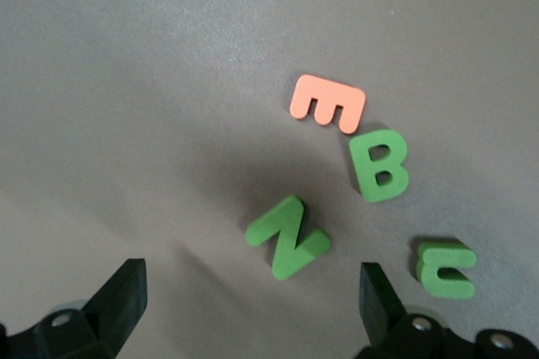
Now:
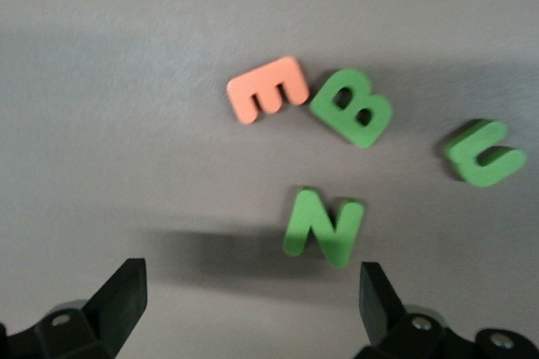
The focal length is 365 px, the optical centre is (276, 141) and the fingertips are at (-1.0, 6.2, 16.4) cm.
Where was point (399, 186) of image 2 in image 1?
[367, 249]
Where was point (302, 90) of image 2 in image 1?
[352, 123]
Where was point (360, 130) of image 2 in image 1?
[371, 185]
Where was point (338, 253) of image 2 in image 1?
[284, 267]
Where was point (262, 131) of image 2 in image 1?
[297, 130]
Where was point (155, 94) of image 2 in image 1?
[236, 39]
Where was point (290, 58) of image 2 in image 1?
[361, 93]
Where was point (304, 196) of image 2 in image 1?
[292, 203]
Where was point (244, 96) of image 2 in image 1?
[306, 94]
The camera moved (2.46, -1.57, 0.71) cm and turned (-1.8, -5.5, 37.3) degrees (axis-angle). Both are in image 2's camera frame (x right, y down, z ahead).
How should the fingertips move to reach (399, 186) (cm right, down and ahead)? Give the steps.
Match in image 1: (367, 249)
Lens distortion: small
Corrected for the turn = (367, 249) rotated by (1.8, 5.5, -37.3) degrees = (448, 151)
Shift in x = 448 - 399 = 49 px
Pixels from centre = 448 - 276 = 172 px
Depth = (focal length * move right - pixels from centre * move ahead) / shift = (365 * 2.46 - 172 * 0.71) / 49 = (897.9 - 122.12) / 49 = 775.78 / 49 = 15.8 cm
Right of the camera = (x - centre x) * depth / focal length = (399 - 276) * 15.8 / 365 = 5.3 cm
Down from the camera = (y - centre y) * depth / focal length = (186 - 141) * 15.8 / 365 = 1.9 cm
Offset = (right, down, depth) - fingertips = (5.3, 1.9, 15.8) - (-1.0, 6.2, 16.4) = (6.3, -4.3, -0.6) cm
Between the fingers? no
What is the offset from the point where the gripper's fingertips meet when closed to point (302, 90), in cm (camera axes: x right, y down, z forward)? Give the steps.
Match in image 1: (352, 123)
Lens distortion: small
Corrected for the turn = (352, 123) rotated by (1.8, 5.5, -37.3) degrees = (356, 57)
Shift in x = 356 - 302 = 54 px
Pixels from centre = 356 - 276 = 80 px
Depth = (focal length * move right - pixels from centre * move ahead) / shift = (365 * 2.46 - 80 * 0.71) / 54 = (897.9 - 56.8) / 54 = 841.1 / 54 = 15.6 cm
Right of the camera = (x - centre x) * depth / focal length = (302 - 276) * 15.6 / 365 = 1.1 cm
Down from the camera = (y - centre y) * depth / focal length = (90 - 141) * 15.6 / 365 = -2.2 cm
Offset = (right, down, depth) - fingertips = (1.1, -2.2, 15.6) - (-1.0, 6.2, 16.4) = (2.1, -8.4, -0.8) cm
Between the fingers? no
